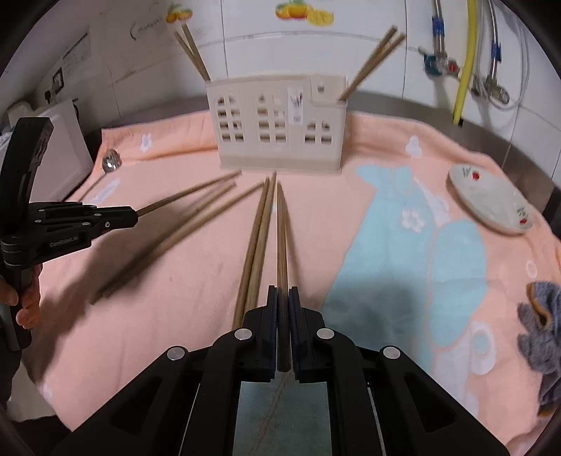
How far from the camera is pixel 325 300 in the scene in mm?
163

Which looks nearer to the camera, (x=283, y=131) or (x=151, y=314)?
(x=151, y=314)

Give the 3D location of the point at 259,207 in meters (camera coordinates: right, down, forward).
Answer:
(-0.023, -0.036, 0.248)

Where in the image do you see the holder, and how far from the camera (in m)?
(281, 126), 0.257 m

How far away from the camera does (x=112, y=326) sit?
0.467ft

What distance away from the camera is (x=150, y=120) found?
0.366 meters

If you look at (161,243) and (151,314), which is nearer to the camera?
(151,314)

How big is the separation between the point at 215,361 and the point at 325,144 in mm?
278

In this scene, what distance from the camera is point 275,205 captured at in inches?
9.85

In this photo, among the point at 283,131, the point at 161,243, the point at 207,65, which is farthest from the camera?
the point at 207,65

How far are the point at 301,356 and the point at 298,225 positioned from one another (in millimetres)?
167

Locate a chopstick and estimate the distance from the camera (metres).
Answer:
[281, 232], 0.210 metres

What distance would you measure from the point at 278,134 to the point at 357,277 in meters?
0.207

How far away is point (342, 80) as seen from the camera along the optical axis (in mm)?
235

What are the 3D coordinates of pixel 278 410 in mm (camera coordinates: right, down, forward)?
(-1, 110, 105)

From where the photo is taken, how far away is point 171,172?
336 millimetres

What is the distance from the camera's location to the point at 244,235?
0.712 feet

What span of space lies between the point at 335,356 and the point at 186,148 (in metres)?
0.437

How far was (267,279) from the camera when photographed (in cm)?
17.9
